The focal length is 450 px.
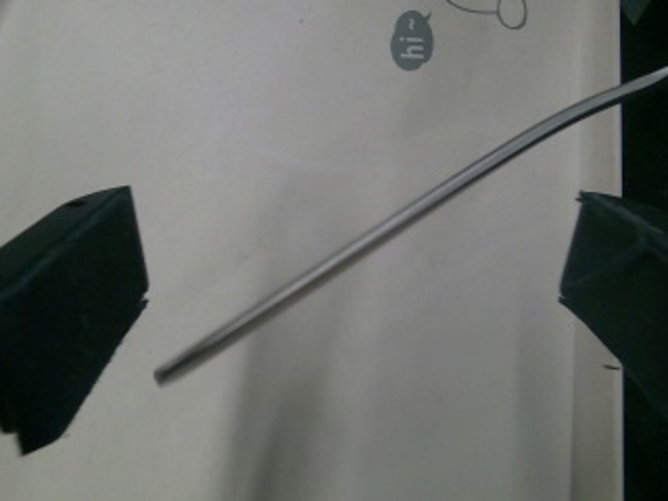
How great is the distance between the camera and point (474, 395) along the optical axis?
0.16m

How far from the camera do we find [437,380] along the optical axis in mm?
158

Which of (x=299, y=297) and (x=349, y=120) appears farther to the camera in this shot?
(x=349, y=120)

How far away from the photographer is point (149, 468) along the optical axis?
0.15 m

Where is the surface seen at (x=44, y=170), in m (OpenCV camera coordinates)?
(-0.112, -0.031, 0.171)

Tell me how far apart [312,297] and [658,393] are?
10.9 cm

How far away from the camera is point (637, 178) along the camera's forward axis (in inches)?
7.65

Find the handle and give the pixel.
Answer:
(383,236)

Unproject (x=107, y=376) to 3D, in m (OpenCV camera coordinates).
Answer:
(-0.078, 0.043, 0.153)

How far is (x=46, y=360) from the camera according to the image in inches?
2.61

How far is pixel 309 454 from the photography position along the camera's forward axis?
0.15 metres

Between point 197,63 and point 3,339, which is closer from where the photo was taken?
point 3,339

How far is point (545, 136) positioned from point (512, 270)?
0.198ft

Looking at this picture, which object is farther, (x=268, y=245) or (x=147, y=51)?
(x=147, y=51)

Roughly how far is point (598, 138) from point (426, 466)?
14.3cm

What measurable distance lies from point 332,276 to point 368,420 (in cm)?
5.1

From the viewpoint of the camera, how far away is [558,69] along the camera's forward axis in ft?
0.65

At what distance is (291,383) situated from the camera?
155 mm
